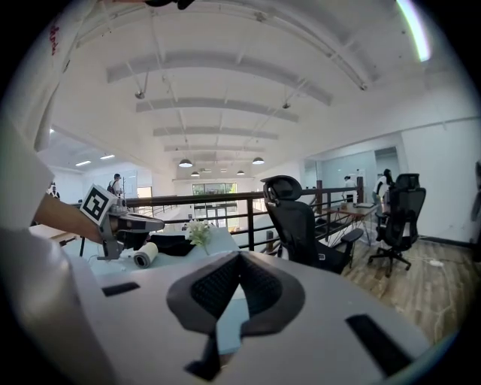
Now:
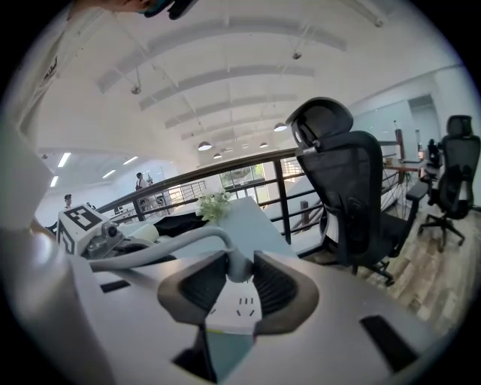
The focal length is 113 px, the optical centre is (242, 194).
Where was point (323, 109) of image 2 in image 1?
[285, 182]
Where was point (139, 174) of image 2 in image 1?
[117, 175]
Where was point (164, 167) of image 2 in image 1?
[140, 173]
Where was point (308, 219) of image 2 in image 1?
[272, 247]
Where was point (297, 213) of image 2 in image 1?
[262, 242]
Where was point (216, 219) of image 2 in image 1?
[202, 245]
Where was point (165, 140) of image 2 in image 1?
[149, 147]
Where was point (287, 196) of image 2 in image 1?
[254, 229]
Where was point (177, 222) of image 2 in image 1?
[171, 243]
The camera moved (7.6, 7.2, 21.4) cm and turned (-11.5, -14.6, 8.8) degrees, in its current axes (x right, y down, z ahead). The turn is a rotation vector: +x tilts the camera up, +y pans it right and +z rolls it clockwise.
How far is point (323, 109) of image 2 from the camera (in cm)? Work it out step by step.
Same point in image 1: (285, 182)
Lens distortion: too large to triangulate
Depth by eye: about 29.8 cm
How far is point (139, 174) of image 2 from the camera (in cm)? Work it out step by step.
Same point in image 1: (117, 175)
Lens distortion: too large to triangulate
Depth by eye: about 263.5 cm
